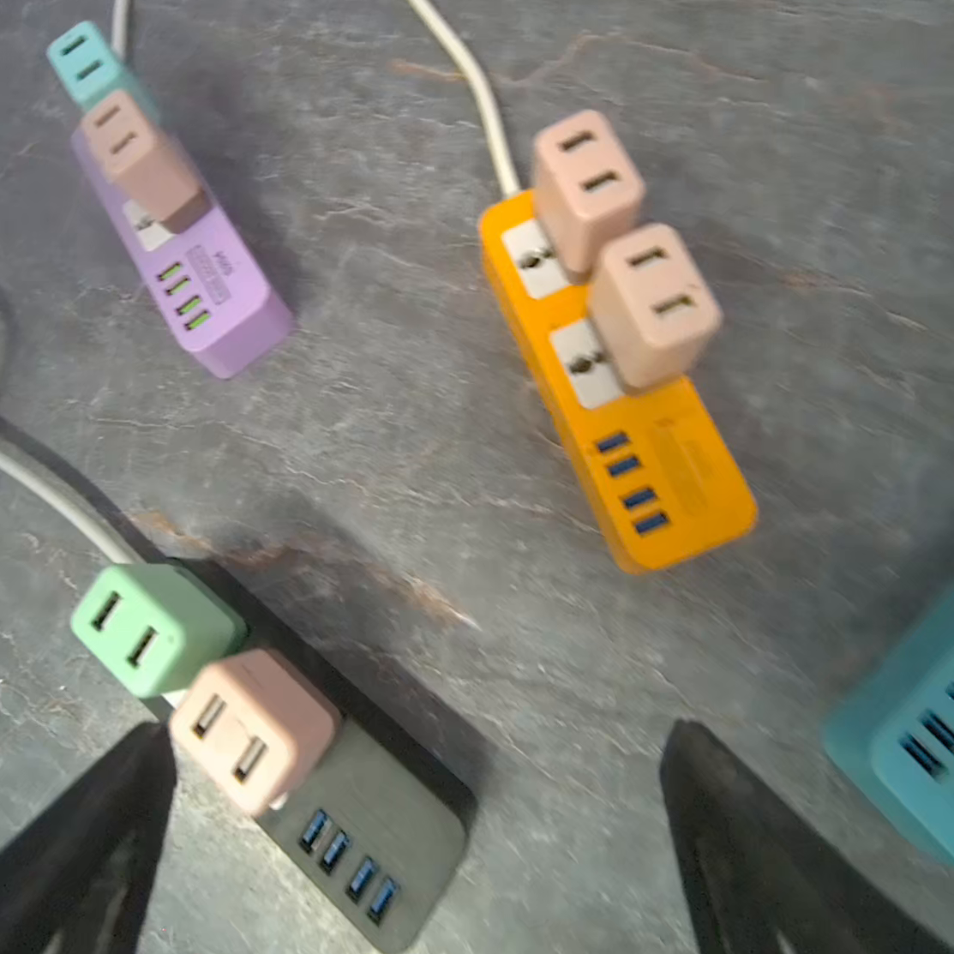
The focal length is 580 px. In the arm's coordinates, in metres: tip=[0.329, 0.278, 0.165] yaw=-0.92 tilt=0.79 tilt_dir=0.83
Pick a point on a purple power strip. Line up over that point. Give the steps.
Purple power strip: at (243, 326)
Spot straight below the gripper: (476, 675)
Error right in the image ≈ -0.100 m
Error up in the image ≈ 0.144 m
Image right, in the arm's axes = (cos(yaw), sin(yaw)) = (cos(-0.92), sin(-0.92)) = (0.606, -0.796)
Image up, in the arm's axes = (-sin(yaw), cos(yaw)) = (0.796, 0.606)
Move = error right · image right + error up · image up = -0.100 · (0.606, -0.796) + 0.144 · (0.796, 0.606) = (0.054, 0.167) m
New position = tip + move = (0.329, 0.278) + (0.054, 0.167) = (0.383, 0.445) m
Distance to move = √(0.054² + 0.167²) = 0.176 m
Already lined up (within 0.02 m)? 0.176 ≥ 0.02, so no
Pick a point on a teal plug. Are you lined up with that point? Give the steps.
Teal plug: at (89, 69)
Spot straight below the gripper: (476, 675)
Error right in the image ≈ -0.162 m
Error up in the image ≈ 0.248 m
Image right, in the arm's axes = (cos(yaw), sin(yaw)) = (cos(-0.92), sin(-0.92)) = (0.606, -0.796)
Image up, in the arm's axes = (-sin(yaw), cos(yaw)) = (0.796, 0.606)
Move = error right · image right + error up · image up = -0.162 · (0.606, -0.796) + 0.248 · (0.796, 0.606) = (0.099, 0.279) m
New position = tip + move = (0.329, 0.278) + (0.099, 0.279) = (0.428, 0.557) m
Distance to move = √(0.099² + 0.279²) = 0.296 m
Lined up (within 0.02 m)? 0.296 ≥ 0.02, so no
